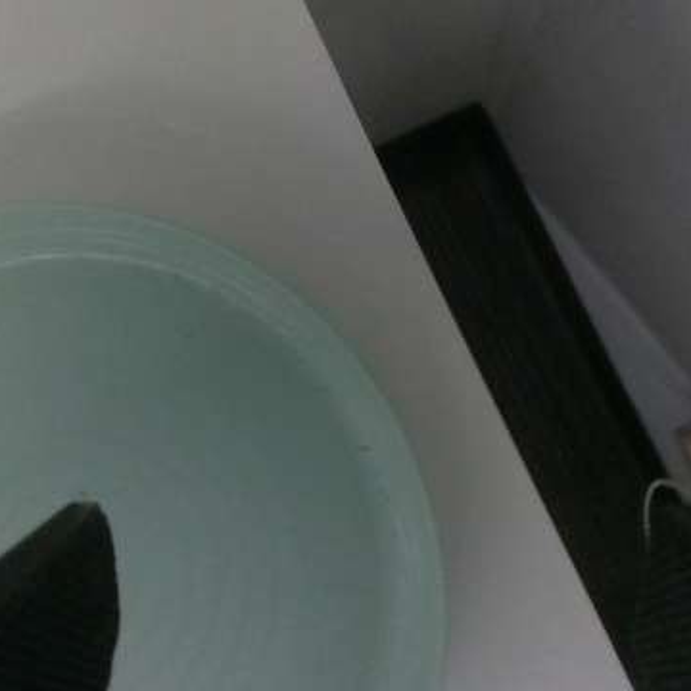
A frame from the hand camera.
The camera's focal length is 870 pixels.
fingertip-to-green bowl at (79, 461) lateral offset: left by 7 cm
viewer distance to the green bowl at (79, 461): 22 cm
